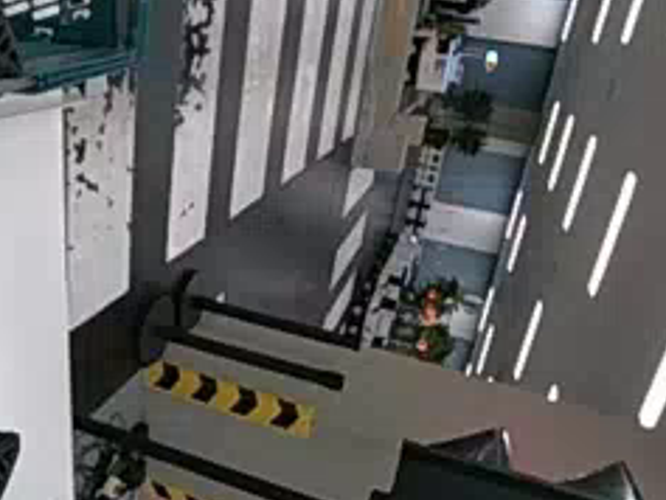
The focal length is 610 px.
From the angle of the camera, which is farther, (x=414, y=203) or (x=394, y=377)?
(x=414, y=203)

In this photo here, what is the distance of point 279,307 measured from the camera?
16.264 ft

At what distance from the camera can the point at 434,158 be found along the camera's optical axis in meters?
14.07

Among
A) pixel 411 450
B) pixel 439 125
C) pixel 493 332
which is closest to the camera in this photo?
pixel 411 450

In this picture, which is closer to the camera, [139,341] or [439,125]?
[139,341]

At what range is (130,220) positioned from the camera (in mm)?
2273

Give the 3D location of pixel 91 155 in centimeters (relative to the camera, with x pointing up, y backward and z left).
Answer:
(31.0, -191.2, 79.1)

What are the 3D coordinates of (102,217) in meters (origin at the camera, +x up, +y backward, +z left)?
(0.115, -2.060, 0.810)

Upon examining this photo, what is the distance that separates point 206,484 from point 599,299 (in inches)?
177.16

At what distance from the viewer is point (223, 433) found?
270.0 cm

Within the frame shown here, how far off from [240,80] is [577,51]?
9.76 meters

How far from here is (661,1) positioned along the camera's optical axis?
6.61m

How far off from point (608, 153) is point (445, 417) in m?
5.39

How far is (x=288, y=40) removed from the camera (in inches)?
142.40

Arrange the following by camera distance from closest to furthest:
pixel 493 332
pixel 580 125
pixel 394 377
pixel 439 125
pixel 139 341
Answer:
1. pixel 139 341
2. pixel 394 377
3. pixel 580 125
4. pixel 493 332
5. pixel 439 125

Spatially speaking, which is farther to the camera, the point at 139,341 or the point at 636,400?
the point at 636,400

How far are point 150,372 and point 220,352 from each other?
39.1 cm

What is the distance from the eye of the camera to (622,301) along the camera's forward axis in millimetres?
5356

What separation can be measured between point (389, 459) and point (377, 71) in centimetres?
490.8

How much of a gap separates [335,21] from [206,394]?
10.119ft

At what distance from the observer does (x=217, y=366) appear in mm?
2784

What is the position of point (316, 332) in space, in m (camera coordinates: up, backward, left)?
(-0.395, -2.915, 0.088)

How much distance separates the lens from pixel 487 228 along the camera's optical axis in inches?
559.84
